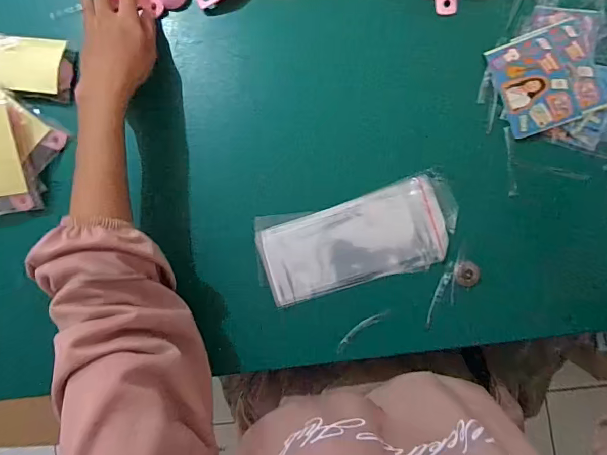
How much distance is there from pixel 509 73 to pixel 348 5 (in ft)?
0.581

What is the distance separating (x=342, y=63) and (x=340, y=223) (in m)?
0.176

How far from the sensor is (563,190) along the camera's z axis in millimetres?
381

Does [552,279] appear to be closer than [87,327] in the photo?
No

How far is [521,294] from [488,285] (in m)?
0.032

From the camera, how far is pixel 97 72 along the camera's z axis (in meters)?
0.356

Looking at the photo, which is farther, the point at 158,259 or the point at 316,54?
the point at 316,54

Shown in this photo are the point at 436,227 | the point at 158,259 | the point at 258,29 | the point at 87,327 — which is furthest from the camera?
the point at 258,29

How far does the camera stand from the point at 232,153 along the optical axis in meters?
0.436

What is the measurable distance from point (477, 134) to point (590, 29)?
14.7 cm

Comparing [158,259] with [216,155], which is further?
[216,155]

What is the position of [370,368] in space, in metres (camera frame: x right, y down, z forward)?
(0.079, 0.166, 0.468)

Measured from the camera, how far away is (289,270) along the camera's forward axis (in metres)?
0.396

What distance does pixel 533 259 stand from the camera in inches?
15.17

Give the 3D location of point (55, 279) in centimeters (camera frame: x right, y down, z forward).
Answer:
(-19.3, 4.1, 31.0)

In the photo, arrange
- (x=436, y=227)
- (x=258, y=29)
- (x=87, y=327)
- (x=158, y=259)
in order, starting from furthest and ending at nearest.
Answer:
(x=258, y=29) > (x=436, y=227) > (x=158, y=259) > (x=87, y=327)

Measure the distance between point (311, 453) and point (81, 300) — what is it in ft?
0.694

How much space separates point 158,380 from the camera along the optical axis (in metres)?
0.299

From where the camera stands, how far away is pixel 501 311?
38.6 cm

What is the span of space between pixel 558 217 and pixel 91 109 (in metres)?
0.441

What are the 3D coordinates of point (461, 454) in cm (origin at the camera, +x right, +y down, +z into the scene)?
(11.8, 17.1, 30.0)

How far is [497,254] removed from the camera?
0.385 meters

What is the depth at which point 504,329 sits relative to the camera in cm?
38.6
